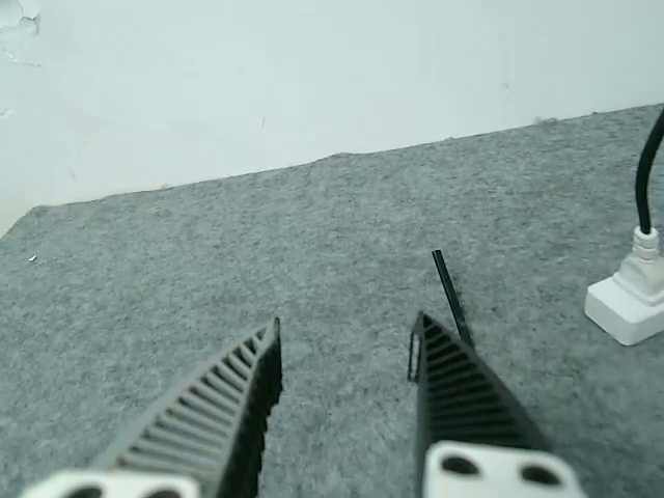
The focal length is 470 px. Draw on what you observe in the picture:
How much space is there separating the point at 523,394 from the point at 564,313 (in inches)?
2.30

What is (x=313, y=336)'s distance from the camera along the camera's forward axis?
280mm

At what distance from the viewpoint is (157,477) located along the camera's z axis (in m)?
0.072

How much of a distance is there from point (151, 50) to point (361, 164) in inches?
8.43

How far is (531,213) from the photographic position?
1.070ft

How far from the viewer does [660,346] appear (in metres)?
0.225

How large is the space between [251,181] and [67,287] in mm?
187

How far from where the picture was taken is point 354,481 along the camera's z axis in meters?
0.207

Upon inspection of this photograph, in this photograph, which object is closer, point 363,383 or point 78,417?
point 363,383

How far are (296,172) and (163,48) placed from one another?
160 millimetres

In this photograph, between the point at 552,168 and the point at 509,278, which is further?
the point at 552,168

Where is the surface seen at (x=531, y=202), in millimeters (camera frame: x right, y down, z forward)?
(144, -34, 336)

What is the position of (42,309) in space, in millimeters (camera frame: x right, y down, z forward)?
(-228, 47, 373)

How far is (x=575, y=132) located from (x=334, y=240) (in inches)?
9.03

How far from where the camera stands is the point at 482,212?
34.0cm

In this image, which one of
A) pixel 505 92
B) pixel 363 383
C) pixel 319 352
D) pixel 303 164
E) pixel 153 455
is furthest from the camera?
pixel 303 164

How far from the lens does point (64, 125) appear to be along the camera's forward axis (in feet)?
1.553

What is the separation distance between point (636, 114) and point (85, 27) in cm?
48.4

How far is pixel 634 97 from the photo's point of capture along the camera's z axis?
402 millimetres

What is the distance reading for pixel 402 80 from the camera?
415 mm

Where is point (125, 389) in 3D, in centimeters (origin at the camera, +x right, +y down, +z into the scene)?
(-12.4, 8.4, 28.4)

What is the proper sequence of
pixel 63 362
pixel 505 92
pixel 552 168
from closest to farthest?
pixel 63 362, pixel 552 168, pixel 505 92

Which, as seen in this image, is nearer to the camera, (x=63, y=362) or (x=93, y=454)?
(x=93, y=454)
